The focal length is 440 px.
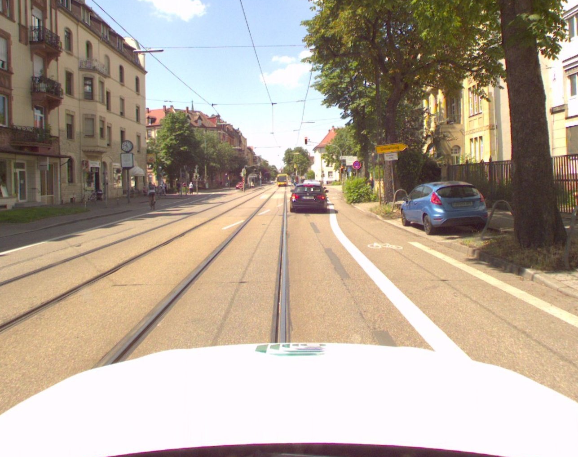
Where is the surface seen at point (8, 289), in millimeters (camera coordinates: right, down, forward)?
(-4223, 883, 6651)

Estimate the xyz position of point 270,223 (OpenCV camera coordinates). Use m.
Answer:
(-0.69, -0.22, 15.74)

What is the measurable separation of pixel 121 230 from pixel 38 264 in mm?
6607

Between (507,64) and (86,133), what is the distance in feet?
116

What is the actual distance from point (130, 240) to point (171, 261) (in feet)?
13.5

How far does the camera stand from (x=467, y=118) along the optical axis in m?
34.6

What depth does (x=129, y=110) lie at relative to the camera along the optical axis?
154 ft

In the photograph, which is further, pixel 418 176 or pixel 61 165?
pixel 418 176

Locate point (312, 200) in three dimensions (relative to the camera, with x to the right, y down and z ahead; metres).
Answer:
(1.09, -1.35, 20.06)

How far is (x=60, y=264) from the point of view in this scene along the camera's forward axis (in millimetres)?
8584

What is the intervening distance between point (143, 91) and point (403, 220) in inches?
1802

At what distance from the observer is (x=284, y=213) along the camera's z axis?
2068cm

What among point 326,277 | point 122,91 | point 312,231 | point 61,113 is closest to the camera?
point 326,277

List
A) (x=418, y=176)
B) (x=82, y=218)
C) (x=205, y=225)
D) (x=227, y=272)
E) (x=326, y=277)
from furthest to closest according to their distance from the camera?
1. (x=418, y=176)
2. (x=82, y=218)
3. (x=205, y=225)
4. (x=227, y=272)
5. (x=326, y=277)

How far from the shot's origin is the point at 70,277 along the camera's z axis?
7.36m

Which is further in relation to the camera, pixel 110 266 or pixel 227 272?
pixel 110 266

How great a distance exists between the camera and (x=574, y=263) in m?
7.11

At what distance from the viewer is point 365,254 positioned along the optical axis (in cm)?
912

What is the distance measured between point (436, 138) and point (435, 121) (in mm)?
1907

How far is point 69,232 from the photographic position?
49.7 feet

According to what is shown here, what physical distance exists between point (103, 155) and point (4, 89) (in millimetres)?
14797

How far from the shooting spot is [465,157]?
35536 mm

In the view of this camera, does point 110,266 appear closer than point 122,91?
Yes
